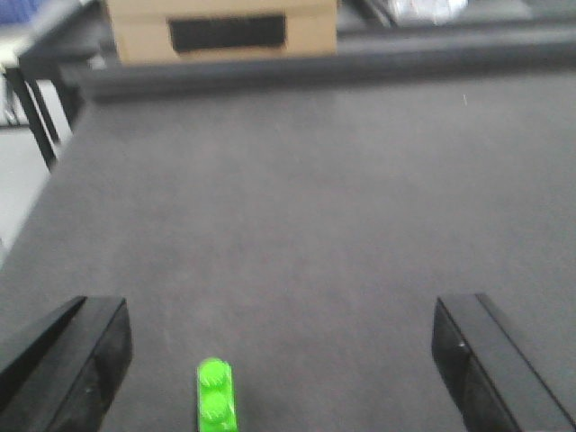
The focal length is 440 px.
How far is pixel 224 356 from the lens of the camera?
0.483m

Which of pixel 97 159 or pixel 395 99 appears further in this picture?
pixel 395 99

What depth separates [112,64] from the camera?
1.005 m

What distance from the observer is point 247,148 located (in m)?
0.829

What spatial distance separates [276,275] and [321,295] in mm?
65

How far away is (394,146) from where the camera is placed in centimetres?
81.9

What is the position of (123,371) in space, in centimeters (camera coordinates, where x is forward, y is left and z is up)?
(12.1, 4.2, -4.7)

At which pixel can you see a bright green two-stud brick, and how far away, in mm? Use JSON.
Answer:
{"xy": [217, 408], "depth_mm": 394}

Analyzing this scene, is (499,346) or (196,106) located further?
(196,106)

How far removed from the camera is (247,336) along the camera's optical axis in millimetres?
504

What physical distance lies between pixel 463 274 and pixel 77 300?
539mm

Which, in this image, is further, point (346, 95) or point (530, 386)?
point (346, 95)

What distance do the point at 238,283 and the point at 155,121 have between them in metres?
0.492

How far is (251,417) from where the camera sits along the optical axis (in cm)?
43.0

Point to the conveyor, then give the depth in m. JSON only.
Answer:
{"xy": [297, 199], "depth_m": 0.700}

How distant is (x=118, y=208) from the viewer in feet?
2.265

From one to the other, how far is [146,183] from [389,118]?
0.494 m

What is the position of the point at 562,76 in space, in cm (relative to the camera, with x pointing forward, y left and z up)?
(104.3, -66.5, 27.8)

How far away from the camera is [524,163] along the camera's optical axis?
2.496ft
